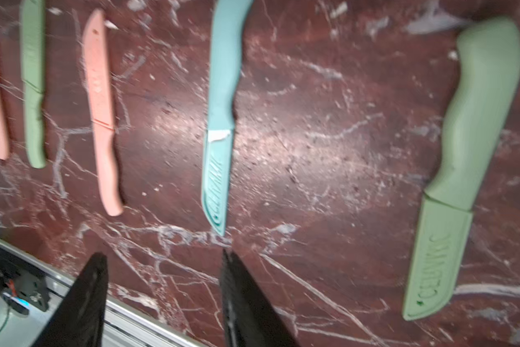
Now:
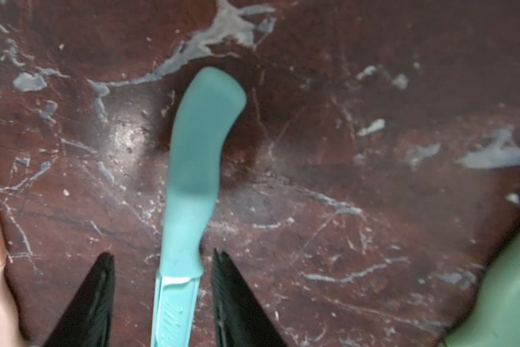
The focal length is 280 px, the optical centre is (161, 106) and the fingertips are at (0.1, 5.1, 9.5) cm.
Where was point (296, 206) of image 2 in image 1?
[296, 75]
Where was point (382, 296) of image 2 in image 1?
[368, 151]
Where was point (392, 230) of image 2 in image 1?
[366, 89]
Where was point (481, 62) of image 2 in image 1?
out of view
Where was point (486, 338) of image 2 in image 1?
[448, 173]
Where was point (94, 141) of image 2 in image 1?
[169, 39]
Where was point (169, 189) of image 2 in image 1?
[211, 61]
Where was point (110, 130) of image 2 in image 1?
[179, 30]
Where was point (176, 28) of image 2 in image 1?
out of view
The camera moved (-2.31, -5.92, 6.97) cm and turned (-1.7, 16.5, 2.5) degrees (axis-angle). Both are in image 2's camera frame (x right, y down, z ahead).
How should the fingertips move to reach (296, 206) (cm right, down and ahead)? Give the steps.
Same point in image 1: (296, 75)
Lens distortion: small
With the camera's turn undone = (296, 75) rotated by (1.7, -16.5, -2.5) degrees = (205, 66)
Disparity in y = 66 - 206 = -140 px
Pixels from centre = 66 - 106 = -40 px
Depth = (focal length * move down - pixels from centre * move ahead) / disparity = (280 * (-5.92) - (-40) * 6.97) / (-140) = (-1657.6 - (-278.8)) / (-140) = -1378.8 / (-140) = 9.8 cm
Right of the camera ≈ 4.8 cm
Down from the camera ≈ 3.3 cm
From the fingertips = (right, down, depth) - fingertips = (4.8, 3.3, 9.8) - (0.1, 5.1, 9.5) = (4.7, -1.8, 0.3) cm
Is that point where the fingertips would close? maybe
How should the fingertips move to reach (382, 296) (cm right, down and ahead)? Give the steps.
Same point in image 1: (368, 151)
Lens distortion: small
With the camera's turn undone = (368, 151) rotated by (1.7, -16.5, -2.5) degrees = (264, 130)
Disparity in y = 130 - 296 = -166 px
Pixels from centre = 130 - 106 = 24 px
Depth = (focal length * move down - pixels from centre * move ahead) / disparity = (280 * (-5.92) - 24 * 6.97) / (-166) = (-1657.6 - 167.28) / (-166) = -1824.88 / (-166) = 11.0 cm
Right of the camera ≈ 8.7 cm
Down from the camera ≈ 7.0 cm
From the fingertips = (right, down, depth) - fingertips = (8.7, 7.0, 11.0) - (0.1, 5.1, 9.5) = (8.6, 1.9, 1.5) cm
Is that point where the fingertips would close? no
